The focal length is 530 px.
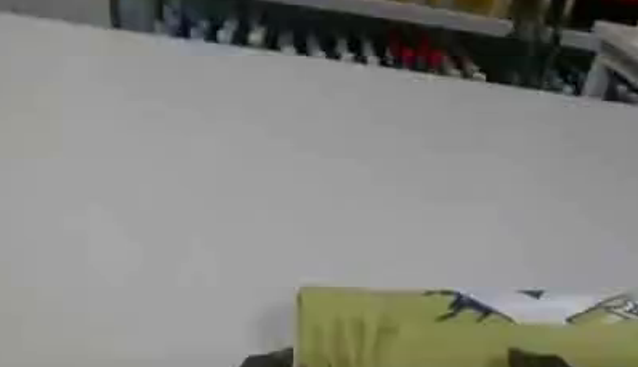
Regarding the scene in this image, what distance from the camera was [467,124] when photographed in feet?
1.72

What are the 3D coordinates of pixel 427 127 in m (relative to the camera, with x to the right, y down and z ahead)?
(0.104, -0.053, 0.503)

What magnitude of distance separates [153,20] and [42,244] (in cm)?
123.9

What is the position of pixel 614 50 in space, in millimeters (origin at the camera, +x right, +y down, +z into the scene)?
(658, -297, 1140)

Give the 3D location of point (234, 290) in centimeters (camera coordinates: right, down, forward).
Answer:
(-4.4, 5.7, 28.0)

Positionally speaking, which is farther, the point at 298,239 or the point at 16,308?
the point at 298,239

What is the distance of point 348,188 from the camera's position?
38.8 centimetres

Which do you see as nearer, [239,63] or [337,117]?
[337,117]

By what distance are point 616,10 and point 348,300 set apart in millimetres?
1430

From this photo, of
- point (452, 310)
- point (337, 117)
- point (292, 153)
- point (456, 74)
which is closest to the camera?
point (452, 310)

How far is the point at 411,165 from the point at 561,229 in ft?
0.42

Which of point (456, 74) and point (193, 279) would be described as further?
point (456, 74)

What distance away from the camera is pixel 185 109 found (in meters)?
0.47

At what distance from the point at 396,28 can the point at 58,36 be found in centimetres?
106.0

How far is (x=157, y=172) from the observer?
375 millimetres

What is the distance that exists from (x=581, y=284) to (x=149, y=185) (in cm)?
28.7

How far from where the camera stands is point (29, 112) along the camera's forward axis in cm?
42.3

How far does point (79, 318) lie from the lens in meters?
0.25

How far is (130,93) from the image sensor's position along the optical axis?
480 millimetres

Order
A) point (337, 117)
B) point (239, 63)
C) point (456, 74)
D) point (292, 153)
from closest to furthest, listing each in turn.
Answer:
point (292, 153) → point (337, 117) → point (239, 63) → point (456, 74)

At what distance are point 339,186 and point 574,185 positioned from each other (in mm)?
214

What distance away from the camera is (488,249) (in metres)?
0.34

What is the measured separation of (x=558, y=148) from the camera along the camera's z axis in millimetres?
506
